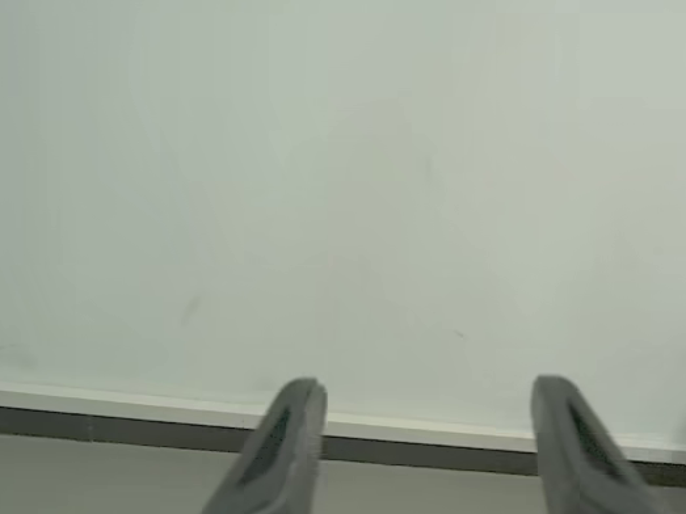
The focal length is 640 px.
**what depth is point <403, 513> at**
I'd say 0.70 m.

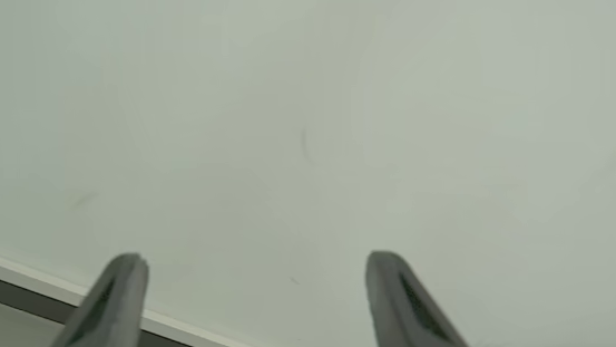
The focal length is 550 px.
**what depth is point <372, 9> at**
I'd say 0.56 m.

